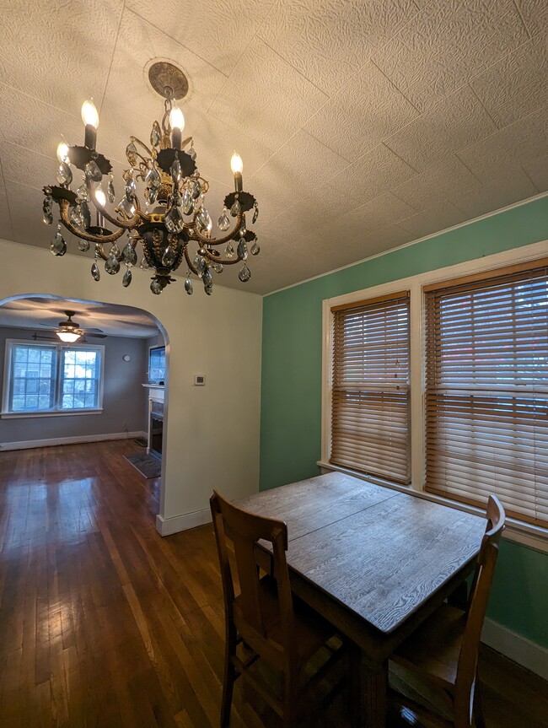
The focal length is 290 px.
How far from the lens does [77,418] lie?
257 inches

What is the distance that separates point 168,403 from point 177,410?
0.12 meters

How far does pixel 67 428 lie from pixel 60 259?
5.46m

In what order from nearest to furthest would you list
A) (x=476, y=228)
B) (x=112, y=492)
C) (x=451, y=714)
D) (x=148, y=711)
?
(x=451, y=714) < (x=148, y=711) < (x=476, y=228) < (x=112, y=492)

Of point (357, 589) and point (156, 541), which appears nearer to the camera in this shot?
point (357, 589)

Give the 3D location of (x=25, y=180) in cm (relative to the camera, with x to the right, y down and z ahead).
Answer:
(-131, -97, 152)

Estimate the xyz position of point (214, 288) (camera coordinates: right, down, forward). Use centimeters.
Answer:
(-67, -84, 321)

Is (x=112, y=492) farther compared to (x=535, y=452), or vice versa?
(x=112, y=492)

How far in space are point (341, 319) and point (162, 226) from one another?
6.45ft

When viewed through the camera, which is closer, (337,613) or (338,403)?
(337,613)

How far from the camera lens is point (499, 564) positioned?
167 cm

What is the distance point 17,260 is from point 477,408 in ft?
11.3

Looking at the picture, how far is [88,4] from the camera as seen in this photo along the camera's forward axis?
79cm

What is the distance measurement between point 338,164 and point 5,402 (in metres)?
7.48

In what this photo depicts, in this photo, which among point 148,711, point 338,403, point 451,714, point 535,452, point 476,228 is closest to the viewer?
point 451,714

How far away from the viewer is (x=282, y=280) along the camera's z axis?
303 cm

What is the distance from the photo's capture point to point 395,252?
2260mm

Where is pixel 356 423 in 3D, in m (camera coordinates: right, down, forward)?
(0.71, 0.51, 2.46)

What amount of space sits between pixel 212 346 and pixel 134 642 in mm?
2378

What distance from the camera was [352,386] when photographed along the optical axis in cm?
251

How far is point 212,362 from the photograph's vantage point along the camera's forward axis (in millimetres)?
3195

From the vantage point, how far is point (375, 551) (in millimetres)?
1268

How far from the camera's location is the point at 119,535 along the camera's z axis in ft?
9.32
